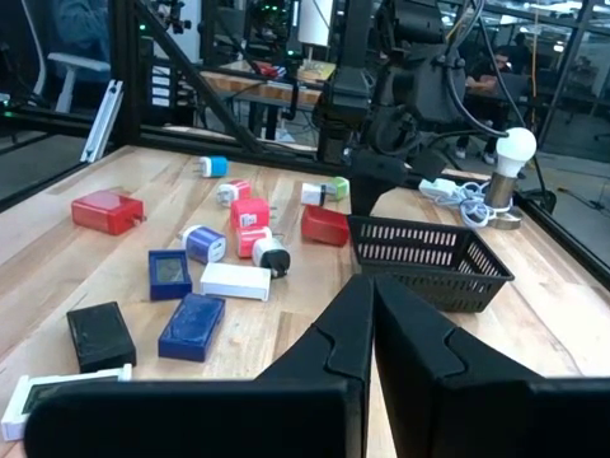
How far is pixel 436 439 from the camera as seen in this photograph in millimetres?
58

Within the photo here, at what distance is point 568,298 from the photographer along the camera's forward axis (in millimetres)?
464

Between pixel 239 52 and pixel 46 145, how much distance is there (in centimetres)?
183.6

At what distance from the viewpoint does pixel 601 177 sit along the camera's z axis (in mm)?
3983

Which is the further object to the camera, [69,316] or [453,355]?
[69,316]

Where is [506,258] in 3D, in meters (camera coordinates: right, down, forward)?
(0.275, 0.041, 0.541)

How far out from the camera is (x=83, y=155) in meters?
0.657

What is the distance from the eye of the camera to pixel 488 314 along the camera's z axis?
41.6 cm

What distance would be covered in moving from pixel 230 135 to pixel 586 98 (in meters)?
4.510

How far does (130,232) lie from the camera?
478mm

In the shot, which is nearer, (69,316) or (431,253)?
(69,316)

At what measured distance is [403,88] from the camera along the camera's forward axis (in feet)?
1.428

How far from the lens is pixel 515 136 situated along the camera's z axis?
1.970ft

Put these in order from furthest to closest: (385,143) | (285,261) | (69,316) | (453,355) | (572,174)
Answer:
(572,174) → (385,143) → (285,261) → (69,316) → (453,355)

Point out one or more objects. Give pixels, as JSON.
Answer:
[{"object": "mesh tray", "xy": [426, 260]}]

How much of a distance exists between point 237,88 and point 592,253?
156.1 cm

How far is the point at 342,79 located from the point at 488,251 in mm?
383

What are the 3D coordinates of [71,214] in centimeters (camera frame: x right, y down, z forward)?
(-26.6, -1.7, 49.8)
